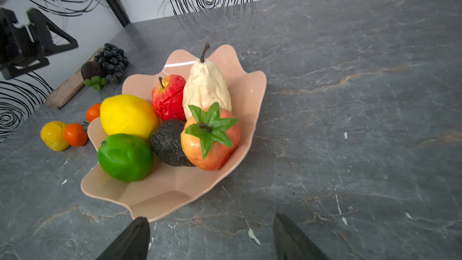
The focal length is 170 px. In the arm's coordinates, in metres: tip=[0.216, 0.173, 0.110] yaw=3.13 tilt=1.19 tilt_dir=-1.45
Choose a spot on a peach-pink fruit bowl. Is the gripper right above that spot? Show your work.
Peach-pink fruit bowl: pixel (169, 190)
Where the gripper would land: (242, 248)
Gap right in the picture ≈ -0.072 m
Gap up in the picture ≈ 0.053 m
Picture right, in the arm's axes = (cos(yaw), sin(yaw)) = (cos(3.13), sin(3.13)) = (-1.000, 0.012)
Picture up, in the arm's axes = (-sin(yaw), cos(yaw)) = (-0.012, -1.000)
Move = gap right × picture right + gap up × picture up = -0.072 × (-1.000, 0.012) + 0.053 × (-0.012, -1.000) = (0.071, -0.054) m
Goal = tip + move = (0.216, 0.173) + (0.071, -0.054) = (0.287, 0.119) m
Distance to move = √(0.071² + (-0.054)²) = 0.089 m
Lined up (within 0.02 m)? 0.089 ≥ 0.02, so no
